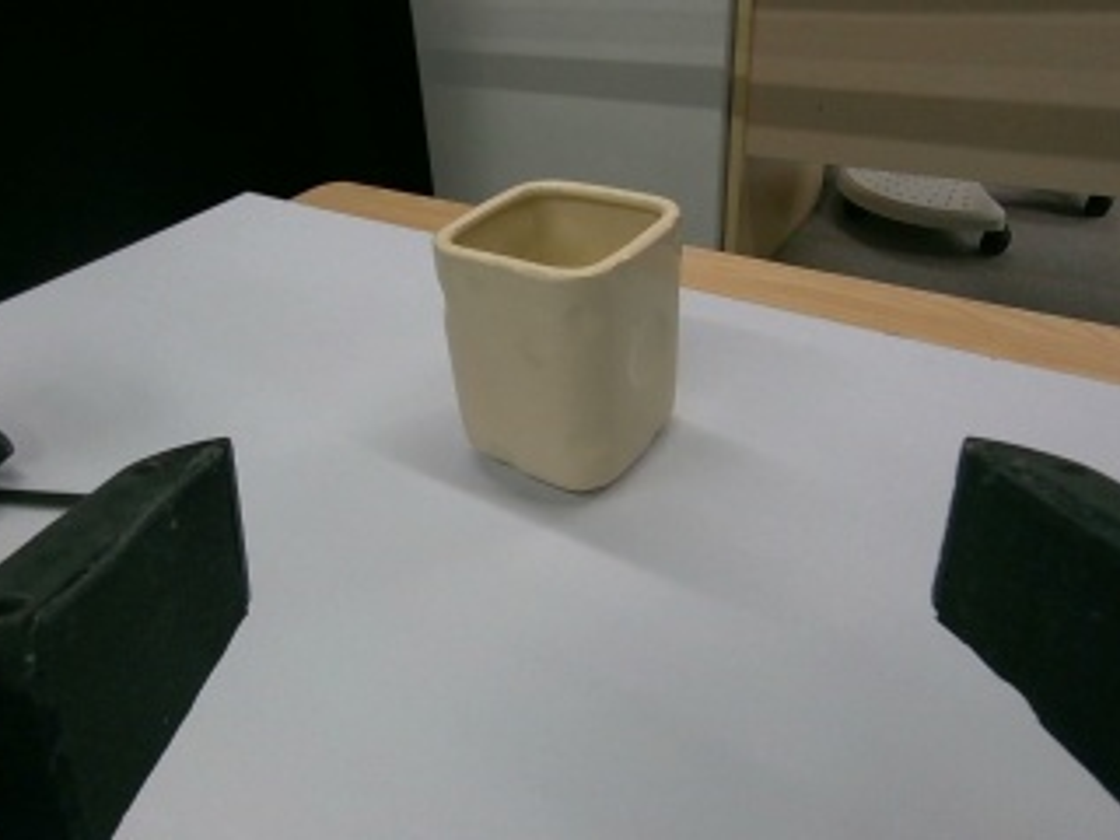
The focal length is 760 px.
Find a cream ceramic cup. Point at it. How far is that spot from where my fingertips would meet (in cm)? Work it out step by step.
Where the fingertips would meet: at (580, 463), depth ~ 11.2 cm
Cream ceramic cup: at (551, 320), depth ~ 27.2 cm
Ahead = object depth - fingertip depth = 27.2 - 11.2 = 16.0 cm
Right of the fingertips ~ 0.2 cm
Down from the fingertips ~ -4.2 cm
Straight-line distance = sqrt(ahead**2 + right**2 + down**2) = sqrt(16.0**2 + 0.2**2 + (-4.2)**2) = 16.5 cm
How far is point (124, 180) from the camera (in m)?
1.220
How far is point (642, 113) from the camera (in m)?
1.510
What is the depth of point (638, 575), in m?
0.290
